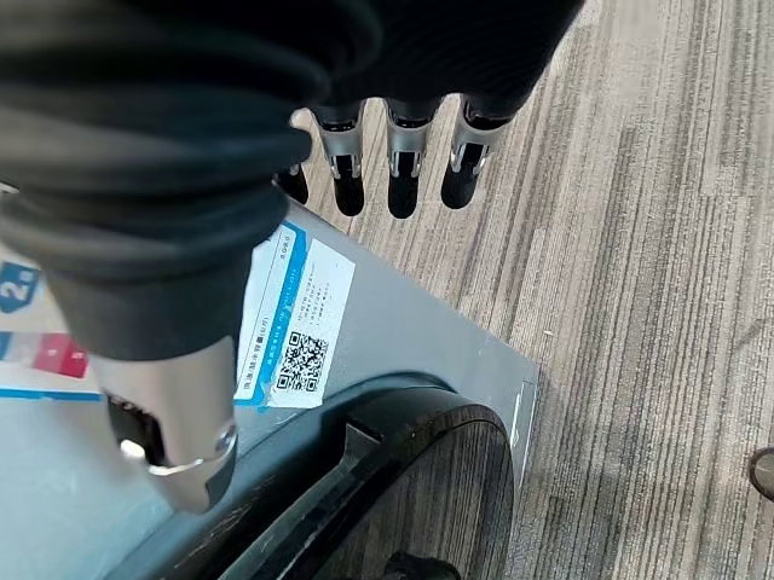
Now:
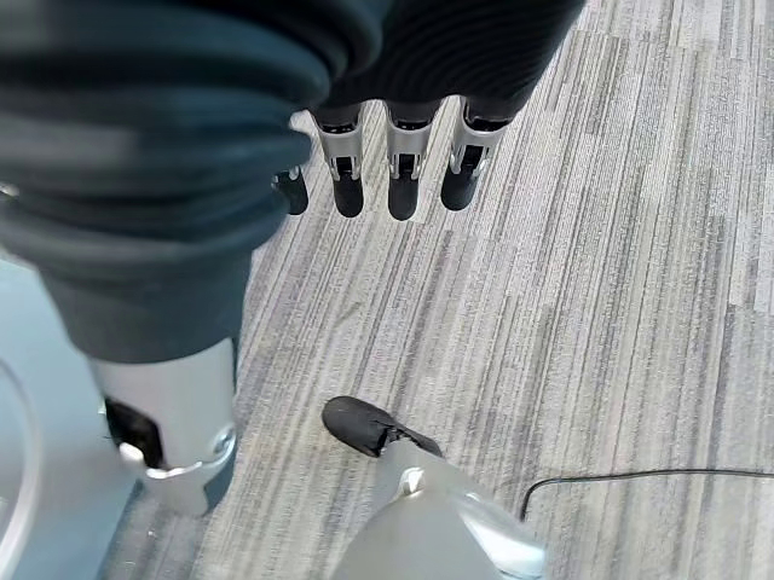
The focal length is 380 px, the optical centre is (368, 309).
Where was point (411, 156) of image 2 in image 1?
on the gripper
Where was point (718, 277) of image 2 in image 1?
out of view
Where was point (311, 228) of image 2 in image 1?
[655, 236]
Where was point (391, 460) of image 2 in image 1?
out of view
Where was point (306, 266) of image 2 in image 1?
[660, 281]
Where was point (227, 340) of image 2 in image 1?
on the gripper
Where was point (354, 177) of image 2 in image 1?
on the gripper
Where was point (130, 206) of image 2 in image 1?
on the gripper
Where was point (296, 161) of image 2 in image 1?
on the gripper
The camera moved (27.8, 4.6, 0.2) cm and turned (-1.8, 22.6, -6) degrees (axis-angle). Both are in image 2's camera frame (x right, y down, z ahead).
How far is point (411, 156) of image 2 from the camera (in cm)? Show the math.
Same point in image 1: it moves with the camera, so can't triangulate
Depth ≈ 16.4 cm
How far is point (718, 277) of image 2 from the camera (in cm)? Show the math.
Same point in image 1: out of view, so can't triangulate
Depth ≈ 60.6 cm
